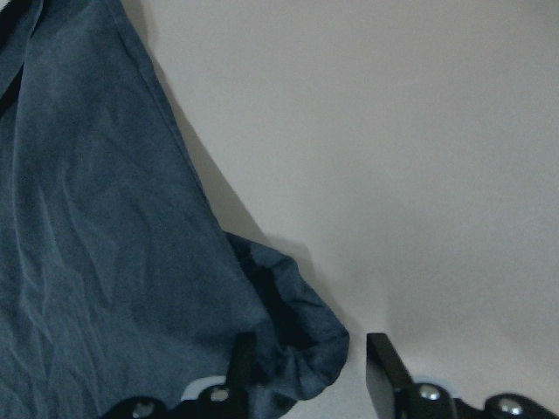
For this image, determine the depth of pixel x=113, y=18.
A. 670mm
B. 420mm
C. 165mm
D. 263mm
D
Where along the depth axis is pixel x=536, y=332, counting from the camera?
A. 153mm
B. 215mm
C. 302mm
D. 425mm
A
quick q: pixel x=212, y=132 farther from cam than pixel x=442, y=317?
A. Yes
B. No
A
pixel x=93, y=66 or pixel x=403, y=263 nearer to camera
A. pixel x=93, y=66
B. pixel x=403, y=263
B
